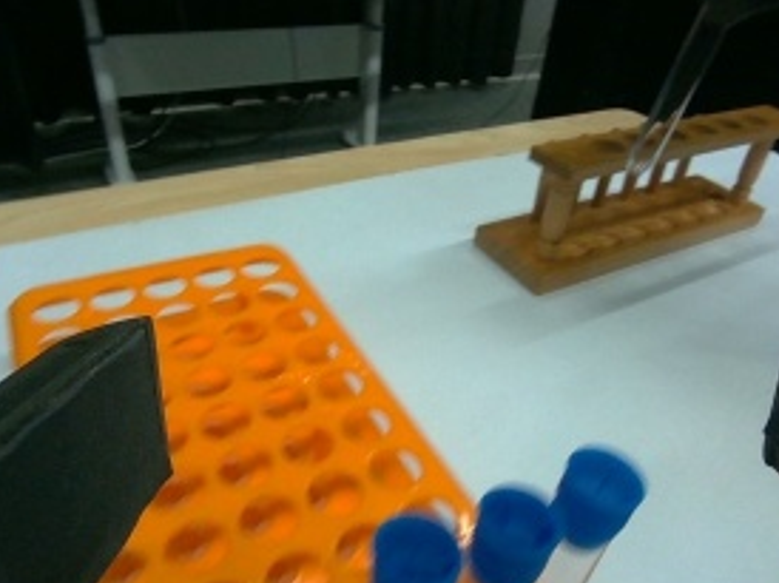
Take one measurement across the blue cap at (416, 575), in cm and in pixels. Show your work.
Actual size: about 1.4 cm
Opposite edges: (373, 575), (456, 575)
Size in pixels = 456 - 373 = 83 px
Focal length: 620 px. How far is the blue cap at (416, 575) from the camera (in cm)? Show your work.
Depth = focal length * actual size / size in pixels = 620 * 1.4 / 83 = 10.5 cm
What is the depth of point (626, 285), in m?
0.41
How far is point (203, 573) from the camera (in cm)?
17.6
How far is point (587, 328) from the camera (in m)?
0.37
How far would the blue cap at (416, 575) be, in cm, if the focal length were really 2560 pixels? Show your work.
Depth = focal length * actual size / size in pixels = 2560 * 1.4 / 83 = 43.2 cm
